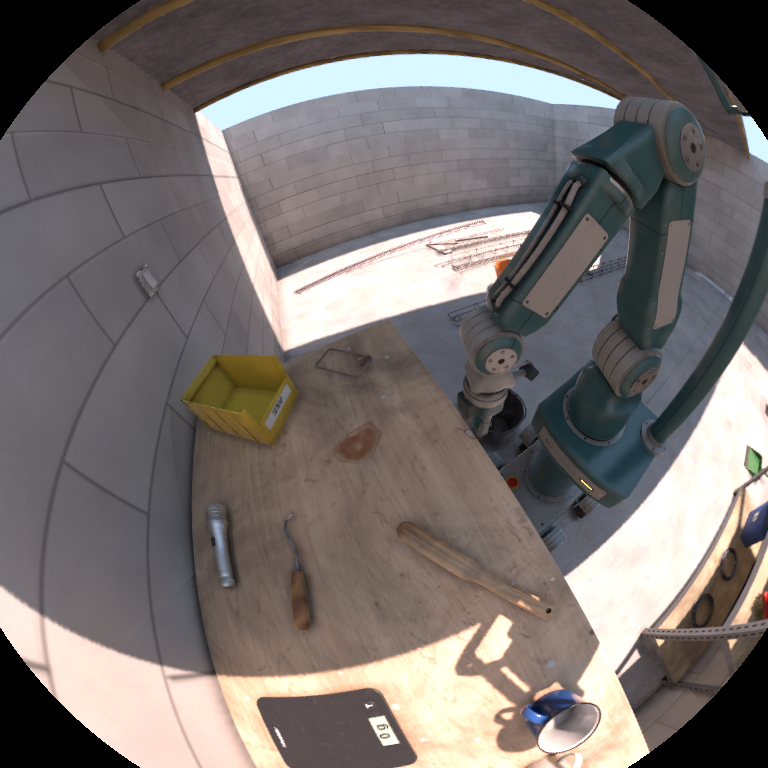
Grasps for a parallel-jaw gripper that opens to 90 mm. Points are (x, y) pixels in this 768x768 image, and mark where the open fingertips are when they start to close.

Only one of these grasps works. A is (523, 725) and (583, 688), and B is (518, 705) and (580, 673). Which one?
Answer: A

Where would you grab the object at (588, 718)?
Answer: [[526, 727], [587, 694]]

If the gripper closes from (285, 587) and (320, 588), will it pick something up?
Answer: Yes

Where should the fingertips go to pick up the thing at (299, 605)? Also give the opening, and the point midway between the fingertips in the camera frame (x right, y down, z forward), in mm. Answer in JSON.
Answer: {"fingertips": [[284, 604], [324, 610]], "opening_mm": 71, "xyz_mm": [-124, 348, 313]}

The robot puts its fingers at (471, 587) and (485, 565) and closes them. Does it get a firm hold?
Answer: Yes

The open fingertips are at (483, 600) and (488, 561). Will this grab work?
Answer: Yes

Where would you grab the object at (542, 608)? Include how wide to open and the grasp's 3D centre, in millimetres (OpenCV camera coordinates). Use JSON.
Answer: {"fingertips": [[463, 588], [482, 560]], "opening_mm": 49, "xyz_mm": [128, 272, 311]}

